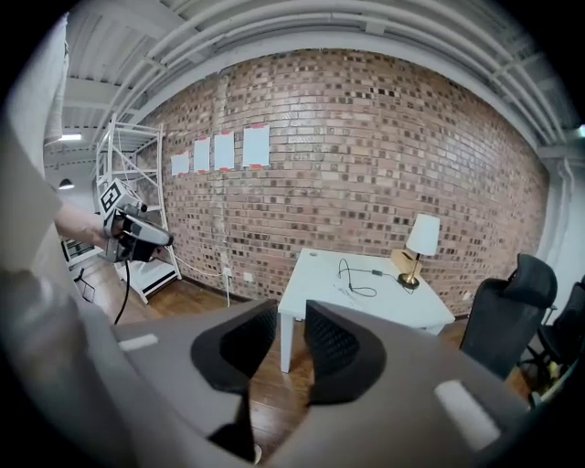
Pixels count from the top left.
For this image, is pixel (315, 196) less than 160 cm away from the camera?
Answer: Yes.
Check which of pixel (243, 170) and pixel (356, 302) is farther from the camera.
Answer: Pixel (243, 170).
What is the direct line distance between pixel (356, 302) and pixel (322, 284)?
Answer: About 17.7 cm.
